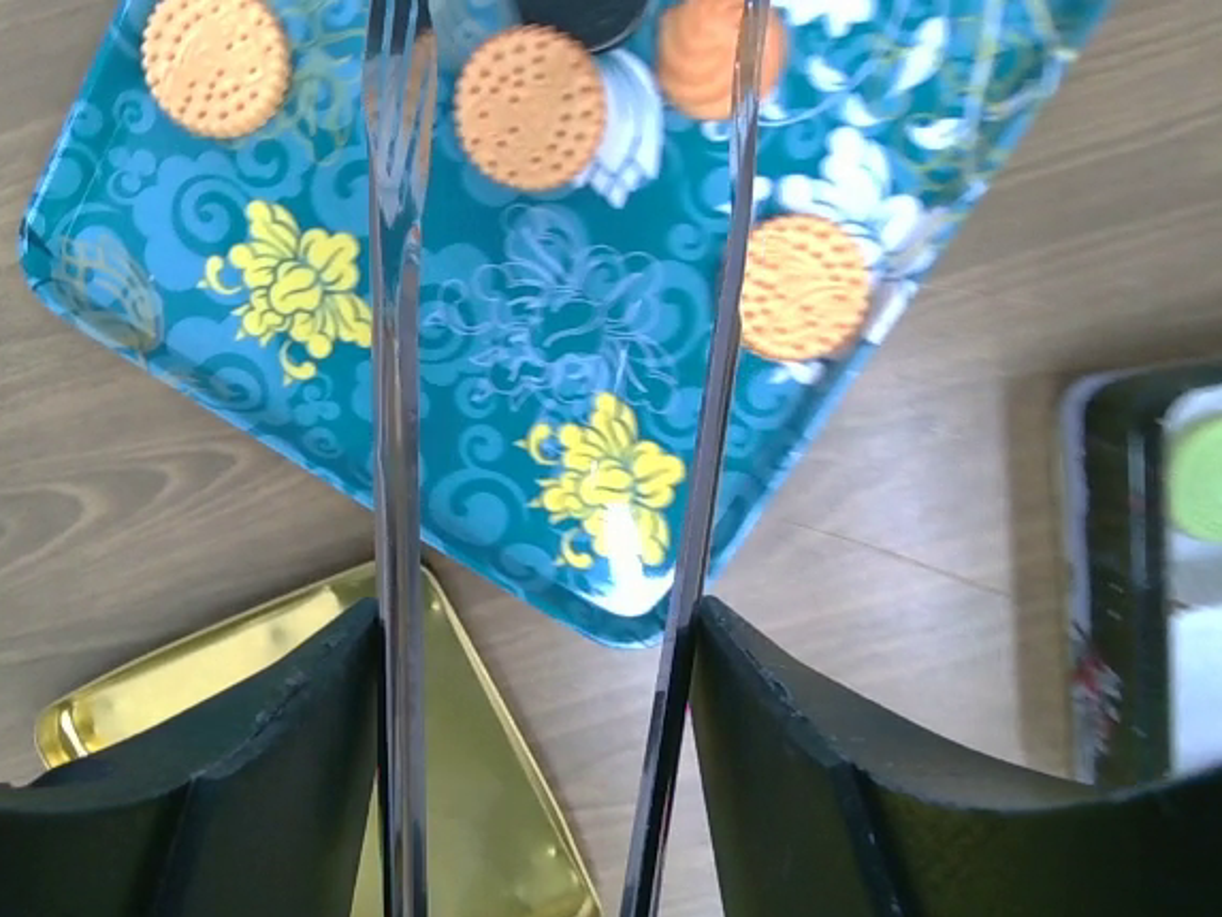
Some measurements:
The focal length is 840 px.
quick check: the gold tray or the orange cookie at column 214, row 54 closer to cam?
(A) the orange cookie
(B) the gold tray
(A) the orange cookie
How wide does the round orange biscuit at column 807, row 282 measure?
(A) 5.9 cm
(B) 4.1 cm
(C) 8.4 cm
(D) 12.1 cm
(B) 4.1 cm
